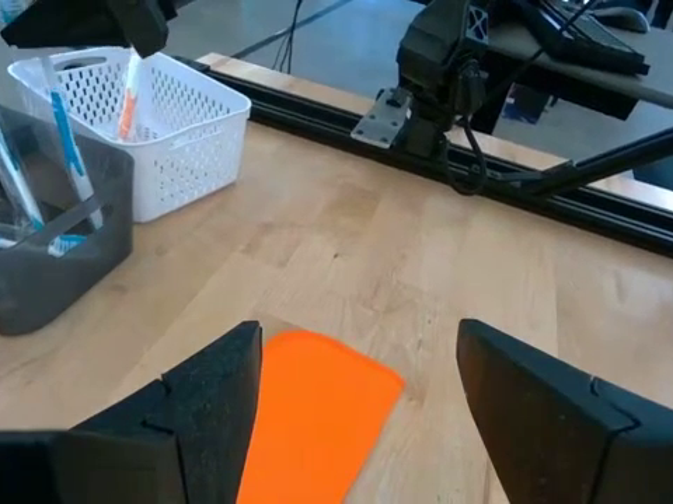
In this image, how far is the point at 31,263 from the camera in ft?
0.875

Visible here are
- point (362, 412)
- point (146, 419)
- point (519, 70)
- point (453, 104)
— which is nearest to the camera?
point (146, 419)

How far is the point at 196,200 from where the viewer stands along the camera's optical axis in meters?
0.438

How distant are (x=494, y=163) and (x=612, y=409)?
53.9 centimetres

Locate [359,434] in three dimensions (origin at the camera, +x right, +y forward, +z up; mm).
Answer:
(14, 286, -115)

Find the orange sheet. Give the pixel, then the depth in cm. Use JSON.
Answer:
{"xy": [314, 406], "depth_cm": 29.3}

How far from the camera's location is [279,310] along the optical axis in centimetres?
35.3

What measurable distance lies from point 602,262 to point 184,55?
113.90 inches

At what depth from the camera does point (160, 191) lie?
0.384m

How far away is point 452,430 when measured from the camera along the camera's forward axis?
0.301 metres

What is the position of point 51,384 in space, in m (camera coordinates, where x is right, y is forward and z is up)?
(-0.179, 0.273, -0.083)

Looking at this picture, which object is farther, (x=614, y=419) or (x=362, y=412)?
(x=362, y=412)

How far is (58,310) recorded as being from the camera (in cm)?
30.7

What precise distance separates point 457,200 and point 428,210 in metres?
0.048

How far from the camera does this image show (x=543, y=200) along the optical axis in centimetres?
52.1

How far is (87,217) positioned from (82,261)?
0.031 meters

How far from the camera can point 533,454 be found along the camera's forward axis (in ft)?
0.252

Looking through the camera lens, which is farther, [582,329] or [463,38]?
[463,38]
